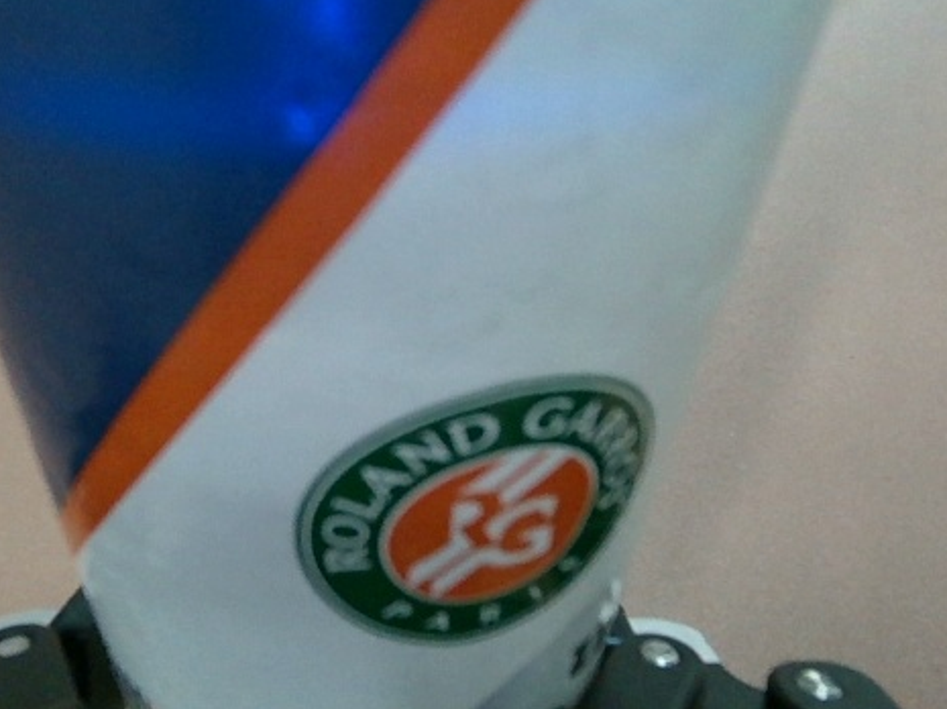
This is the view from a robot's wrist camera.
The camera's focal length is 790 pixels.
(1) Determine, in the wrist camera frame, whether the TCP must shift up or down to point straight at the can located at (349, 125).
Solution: up
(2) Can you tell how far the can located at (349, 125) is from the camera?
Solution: around 5.8cm
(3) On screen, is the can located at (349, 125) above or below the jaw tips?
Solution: above
